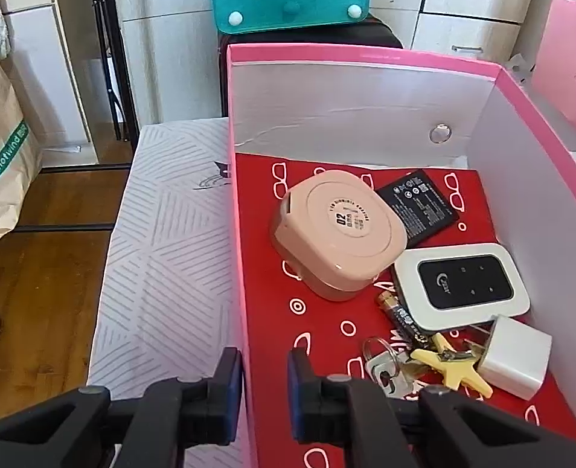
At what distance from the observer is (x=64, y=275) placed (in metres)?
1.045

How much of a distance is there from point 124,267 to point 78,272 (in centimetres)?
89.4

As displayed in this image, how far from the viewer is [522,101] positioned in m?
0.281

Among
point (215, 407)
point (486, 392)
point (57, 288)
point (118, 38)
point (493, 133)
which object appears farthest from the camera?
point (57, 288)

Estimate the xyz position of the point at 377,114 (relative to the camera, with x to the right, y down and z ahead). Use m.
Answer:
(0.068, -0.091, 0.329)

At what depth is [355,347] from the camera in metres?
0.250

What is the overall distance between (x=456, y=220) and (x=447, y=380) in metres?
0.135

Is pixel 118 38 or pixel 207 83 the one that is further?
pixel 207 83

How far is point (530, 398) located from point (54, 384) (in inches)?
37.53

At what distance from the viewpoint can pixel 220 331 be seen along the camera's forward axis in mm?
250

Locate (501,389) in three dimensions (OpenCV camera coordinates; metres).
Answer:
(0.131, 0.093, 0.240)

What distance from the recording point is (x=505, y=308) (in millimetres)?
274

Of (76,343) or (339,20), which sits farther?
(76,343)

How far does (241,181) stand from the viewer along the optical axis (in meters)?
0.297

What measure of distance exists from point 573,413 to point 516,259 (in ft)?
0.397

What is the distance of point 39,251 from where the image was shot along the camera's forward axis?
108.4 centimetres

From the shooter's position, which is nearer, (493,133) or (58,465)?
(58,465)

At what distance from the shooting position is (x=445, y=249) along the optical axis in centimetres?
29.8

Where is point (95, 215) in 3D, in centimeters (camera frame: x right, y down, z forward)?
(-53.0, -5.4, 116.6)

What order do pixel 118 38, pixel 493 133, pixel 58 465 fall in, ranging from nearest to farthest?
pixel 58 465, pixel 493 133, pixel 118 38

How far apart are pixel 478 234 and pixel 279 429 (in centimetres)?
21.7

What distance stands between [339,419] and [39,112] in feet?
4.203

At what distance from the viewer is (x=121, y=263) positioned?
27.5 centimetres
